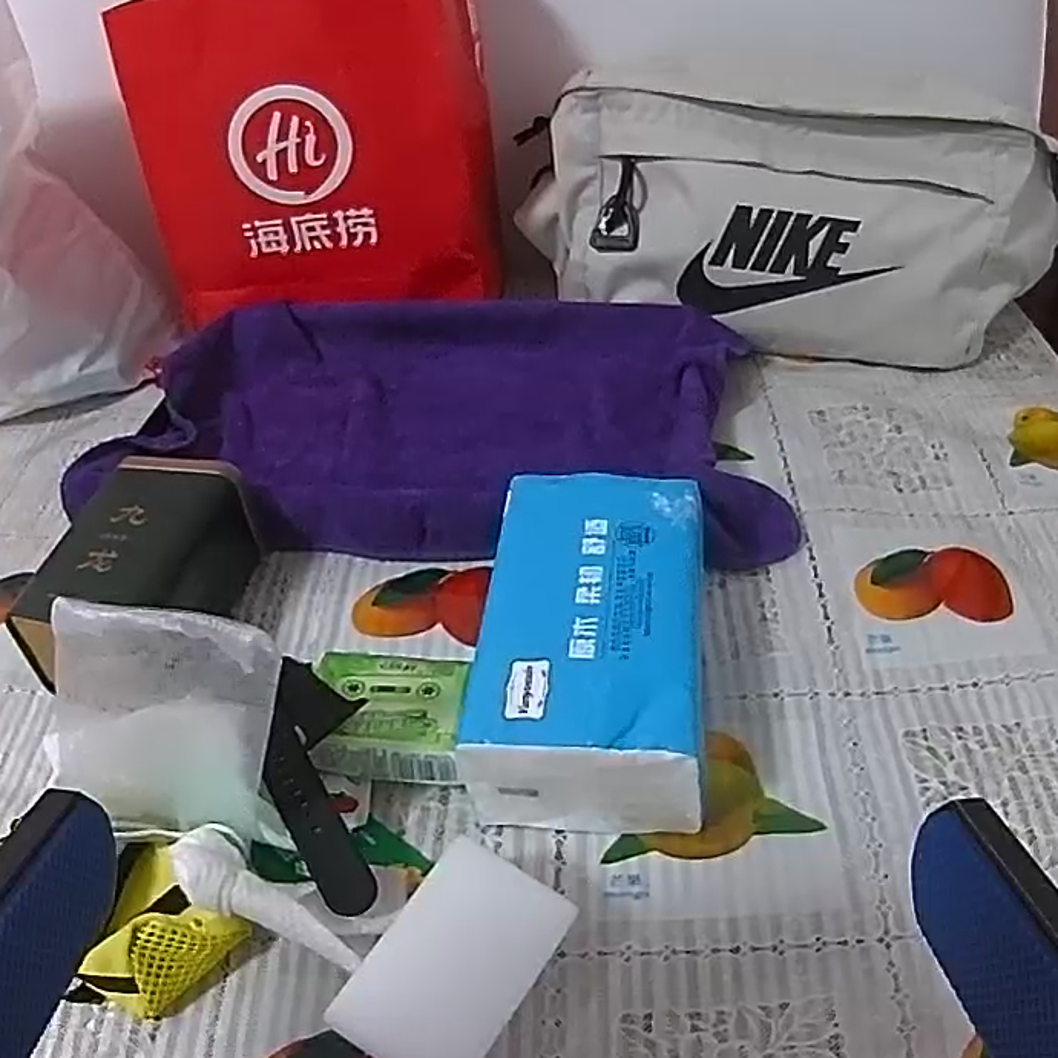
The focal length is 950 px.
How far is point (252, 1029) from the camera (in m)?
0.304
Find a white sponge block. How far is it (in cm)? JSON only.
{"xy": [480, 931], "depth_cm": 29.1}
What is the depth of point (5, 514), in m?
0.557
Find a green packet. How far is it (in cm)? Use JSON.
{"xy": [404, 722], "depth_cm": 37.4}
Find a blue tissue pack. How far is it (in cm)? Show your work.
Pixel: (583, 681)
Edge pixels: (476, 652), (698, 653)
Apparent size = √((698 - 476)² + (653 - 652)²) = 222 px
True size ≈ 8.6 cm
Distance from the camera = focal length × true size / apparent size = 950 × 8.6 / 222 = 36.8 cm
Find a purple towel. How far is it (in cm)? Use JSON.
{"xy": [379, 433], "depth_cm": 57.5}
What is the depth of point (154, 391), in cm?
65.2
